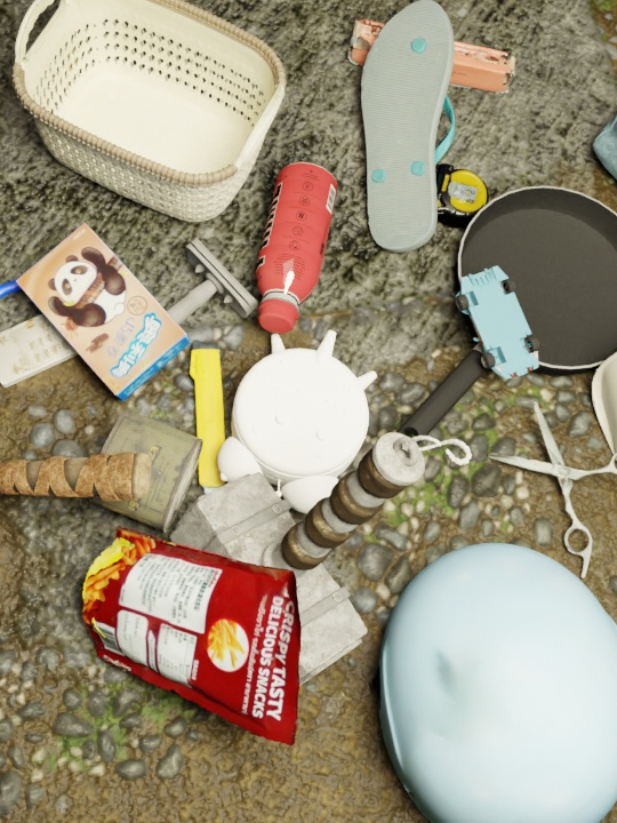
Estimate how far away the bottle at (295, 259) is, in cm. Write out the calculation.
Edges: (312, 163), (273, 333)
True size parallel to the image plane ≈ 17.1 cm
Size in pixels = √((312 - 273)² + (333 - 163)²) = 174 px
Focal length ≈ 1050 px
Depth = focal length · true size / size in pixels = 1050 · 17.1 / 174 = 103.2 cm
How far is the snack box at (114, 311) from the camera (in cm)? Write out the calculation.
Edges: (49, 251), (156, 371)
True size parallel to the image plane ≈ 15.1 cm
Size in pixels = √((156 - 49)² + (371 - 251)²) = 161 px
Depth = focal length · true size / size in pixels = 1050 · 15.1 / 161 = 98.5 cm
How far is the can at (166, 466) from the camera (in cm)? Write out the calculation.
Edges: (165, 422), (126, 516)
True size parallel to the image plane ≈ 9.0 cm
Size in pixels = √((165 - 126)² + (516 - 422)²) = 102 px
Depth = focal length · true size / size in pixels = 1050 · 9.0 / 102 = 92.6 cm
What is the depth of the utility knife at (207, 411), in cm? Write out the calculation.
Edges: (203, 347), (214, 488)
True size parallel to the image plane ≈ 13.4 cm
Size in pixels = √((214 - 203)² + (488 - 347)²) = 141 px
Depth = focal length · true size / size in pixels = 1050 · 13.4 / 141 = 99.8 cm
